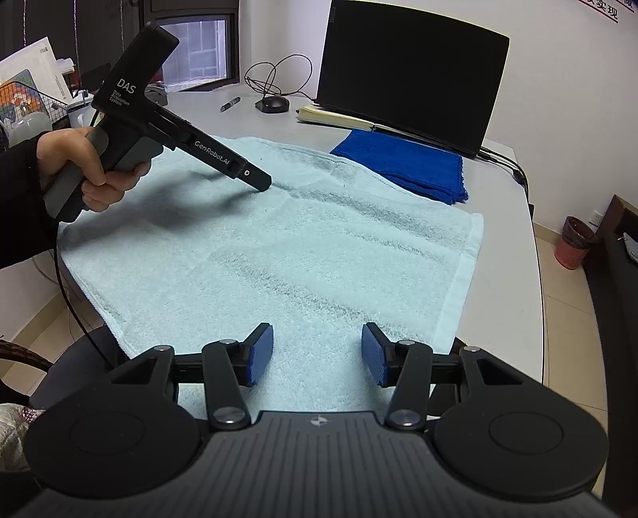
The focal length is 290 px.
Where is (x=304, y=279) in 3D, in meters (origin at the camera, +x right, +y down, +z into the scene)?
(-0.008, 0.015, 0.209)

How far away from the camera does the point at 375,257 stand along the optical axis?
0.23 meters

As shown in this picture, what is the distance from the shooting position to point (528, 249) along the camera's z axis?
0.821ft

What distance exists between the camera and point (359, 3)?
0.36 metres

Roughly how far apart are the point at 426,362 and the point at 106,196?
27.1cm

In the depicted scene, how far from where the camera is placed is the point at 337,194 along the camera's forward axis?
298 millimetres

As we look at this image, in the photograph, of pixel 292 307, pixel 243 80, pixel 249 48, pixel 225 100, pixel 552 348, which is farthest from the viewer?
pixel 243 80

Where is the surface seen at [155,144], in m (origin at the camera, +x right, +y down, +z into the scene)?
(-0.136, -0.097, 0.214)

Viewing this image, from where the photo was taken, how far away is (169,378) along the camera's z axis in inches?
2.93

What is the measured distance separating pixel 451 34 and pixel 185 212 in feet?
1.50

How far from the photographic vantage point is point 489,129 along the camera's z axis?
1.41 metres

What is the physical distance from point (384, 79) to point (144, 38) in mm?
401

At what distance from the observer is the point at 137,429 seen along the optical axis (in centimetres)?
4.4

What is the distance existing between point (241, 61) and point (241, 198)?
1912 millimetres

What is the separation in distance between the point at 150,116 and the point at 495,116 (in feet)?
5.88

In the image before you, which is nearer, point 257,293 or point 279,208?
point 257,293

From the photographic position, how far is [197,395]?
0.13m

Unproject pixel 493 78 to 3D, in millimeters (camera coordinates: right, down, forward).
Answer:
(273, -278, 337)

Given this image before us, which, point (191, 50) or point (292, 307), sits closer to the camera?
point (292, 307)

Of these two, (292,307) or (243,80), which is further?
(243,80)

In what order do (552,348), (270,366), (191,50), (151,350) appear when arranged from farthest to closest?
(191,50) > (552,348) > (270,366) > (151,350)

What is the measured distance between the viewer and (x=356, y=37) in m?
0.40

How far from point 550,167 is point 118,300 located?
201.6cm
